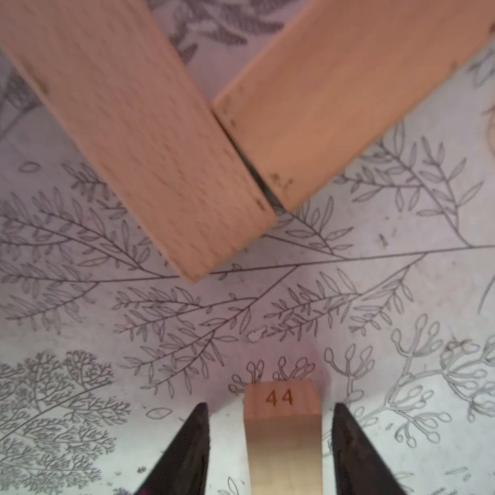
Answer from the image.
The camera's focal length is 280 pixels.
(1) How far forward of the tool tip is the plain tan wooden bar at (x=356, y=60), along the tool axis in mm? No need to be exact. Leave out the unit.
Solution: 10
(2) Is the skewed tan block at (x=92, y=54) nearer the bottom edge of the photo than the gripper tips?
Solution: no
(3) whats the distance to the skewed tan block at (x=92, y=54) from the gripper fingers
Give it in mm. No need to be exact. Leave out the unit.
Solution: 106
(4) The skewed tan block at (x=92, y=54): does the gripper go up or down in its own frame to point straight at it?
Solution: up
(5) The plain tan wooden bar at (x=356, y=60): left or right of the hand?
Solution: right
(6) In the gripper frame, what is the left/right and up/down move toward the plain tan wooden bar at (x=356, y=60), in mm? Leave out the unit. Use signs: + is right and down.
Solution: (18, -97)
